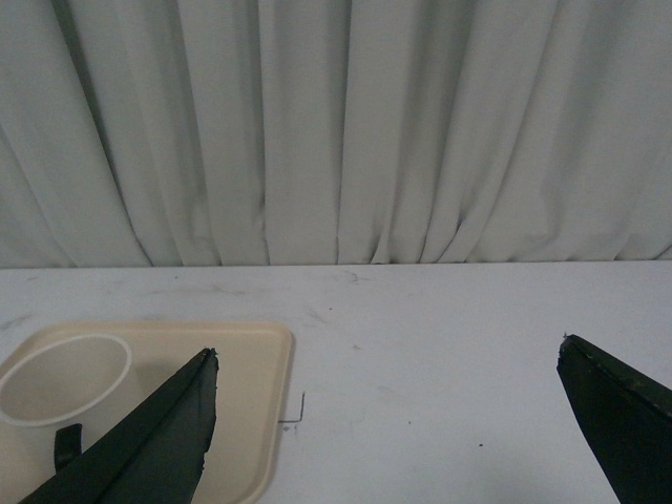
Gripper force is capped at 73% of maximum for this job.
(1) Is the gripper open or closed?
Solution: The gripper is open.
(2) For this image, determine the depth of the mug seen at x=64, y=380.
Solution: About 36cm
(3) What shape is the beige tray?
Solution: Rectangular with rounded corners
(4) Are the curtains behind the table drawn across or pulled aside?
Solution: The curtains are drawn across.
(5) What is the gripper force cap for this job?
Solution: 73% of maximum
